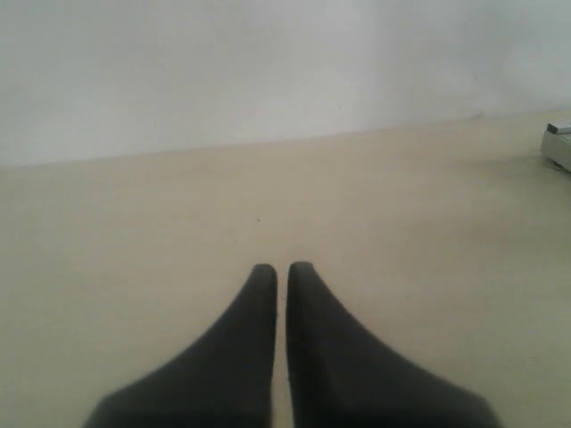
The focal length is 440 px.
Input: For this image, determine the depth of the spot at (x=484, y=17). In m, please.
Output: 0.627m.
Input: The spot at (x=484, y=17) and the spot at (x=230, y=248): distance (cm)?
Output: 48.8cm.
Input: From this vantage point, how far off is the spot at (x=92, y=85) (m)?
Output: 0.620m.
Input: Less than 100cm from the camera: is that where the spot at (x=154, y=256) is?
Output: Yes.
